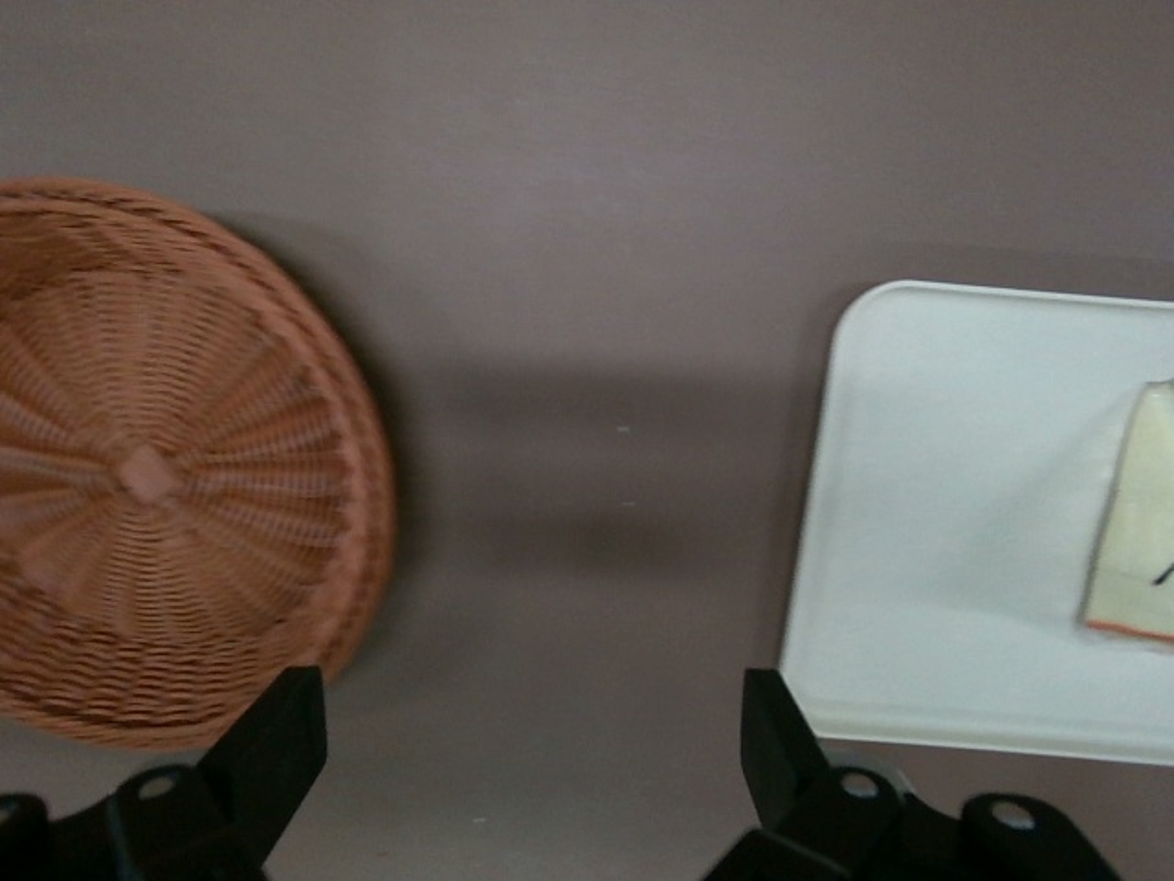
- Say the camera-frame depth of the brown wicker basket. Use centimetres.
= 39.4
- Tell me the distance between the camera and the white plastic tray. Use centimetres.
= 38.4
